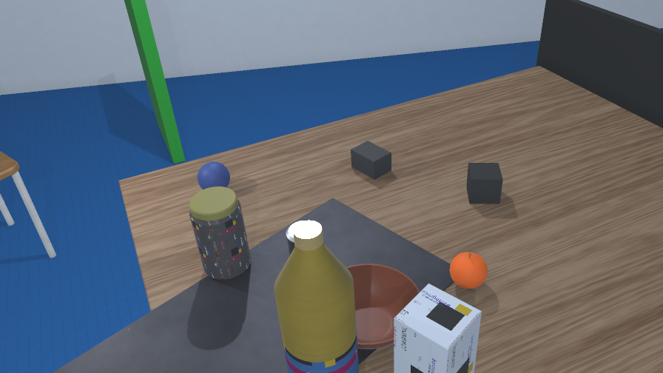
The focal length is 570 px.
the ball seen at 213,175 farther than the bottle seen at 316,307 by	559 millimeters.
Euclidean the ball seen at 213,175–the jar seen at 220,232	262 millimeters.
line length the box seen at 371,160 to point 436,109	344 millimeters.
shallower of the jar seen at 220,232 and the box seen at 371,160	The jar.
